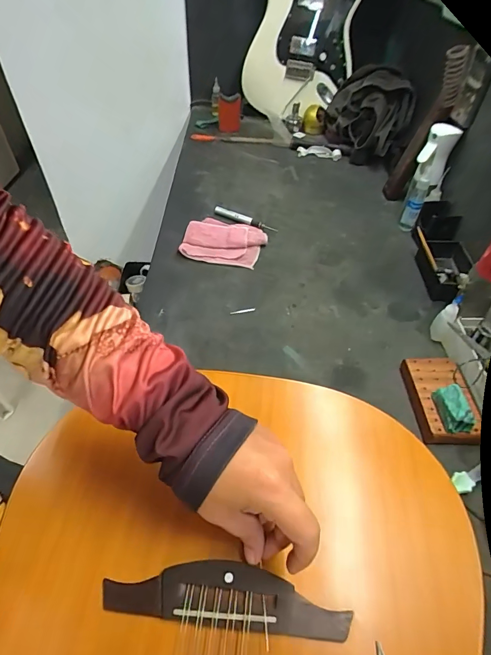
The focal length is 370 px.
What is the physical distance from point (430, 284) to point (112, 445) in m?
0.598

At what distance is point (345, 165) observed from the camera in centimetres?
101.5

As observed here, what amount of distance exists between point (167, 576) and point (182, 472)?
0.093 metres

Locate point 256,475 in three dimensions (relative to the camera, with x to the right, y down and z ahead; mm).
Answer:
(7, 97, 243)

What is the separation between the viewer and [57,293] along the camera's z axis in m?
0.260

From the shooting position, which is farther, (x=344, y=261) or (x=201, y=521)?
(x=344, y=261)

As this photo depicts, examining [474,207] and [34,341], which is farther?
[474,207]

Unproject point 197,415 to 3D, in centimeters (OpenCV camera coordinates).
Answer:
(-3.3, 6.1, 26.1)

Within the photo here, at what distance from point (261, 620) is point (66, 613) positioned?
0.490ft

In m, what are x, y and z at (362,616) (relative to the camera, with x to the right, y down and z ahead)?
(0.093, 0.230, 0.297)

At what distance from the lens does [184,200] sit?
2.964 ft

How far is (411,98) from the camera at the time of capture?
88.0 cm

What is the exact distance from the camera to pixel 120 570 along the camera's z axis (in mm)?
300

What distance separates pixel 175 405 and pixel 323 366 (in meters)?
0.362

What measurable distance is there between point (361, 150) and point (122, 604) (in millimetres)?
1060

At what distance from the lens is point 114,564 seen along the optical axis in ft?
0.994

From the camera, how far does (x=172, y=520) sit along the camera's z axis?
318mm

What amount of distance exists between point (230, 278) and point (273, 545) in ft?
1.618

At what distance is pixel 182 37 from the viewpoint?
50.58 inches

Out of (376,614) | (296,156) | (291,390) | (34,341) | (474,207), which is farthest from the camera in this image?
(296,156)

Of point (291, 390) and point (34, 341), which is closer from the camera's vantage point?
point (34, 341)

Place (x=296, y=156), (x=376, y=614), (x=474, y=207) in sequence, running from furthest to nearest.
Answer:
(x=296, y=156) → (x=474, y=207) → (x=376, y=614)

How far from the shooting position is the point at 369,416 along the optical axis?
1.221ft
